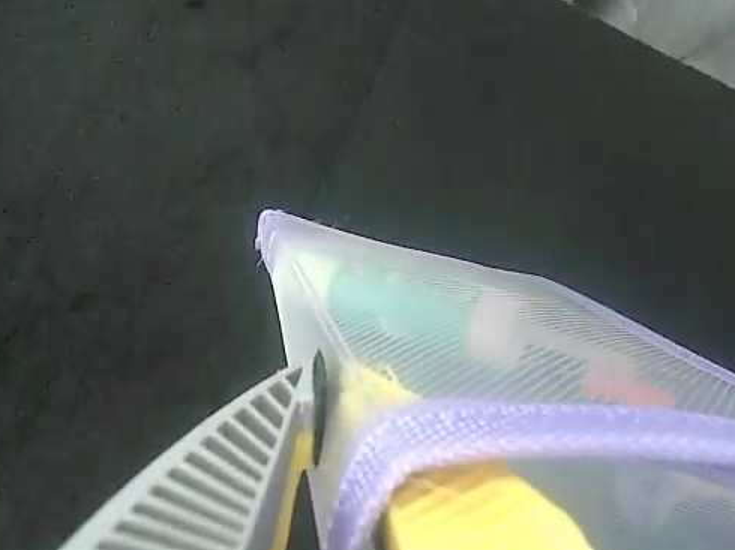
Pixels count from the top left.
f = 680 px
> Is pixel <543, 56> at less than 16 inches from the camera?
Yes
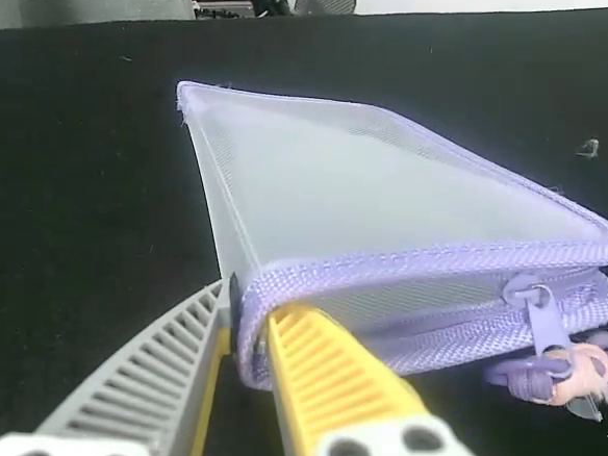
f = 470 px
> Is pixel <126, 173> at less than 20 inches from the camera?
Yes
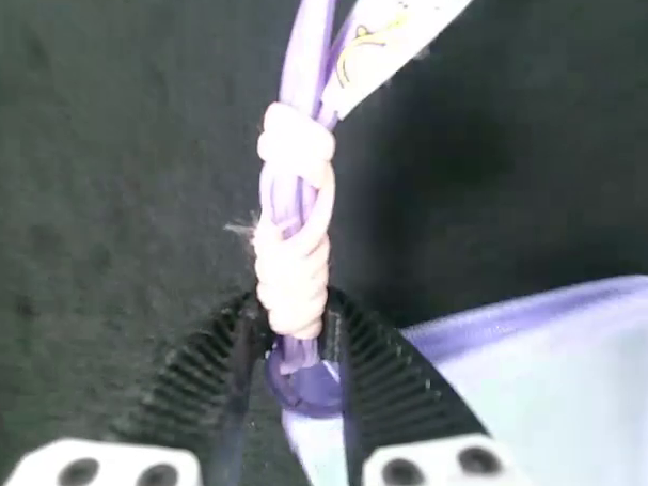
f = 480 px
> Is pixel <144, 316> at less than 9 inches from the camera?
Yes
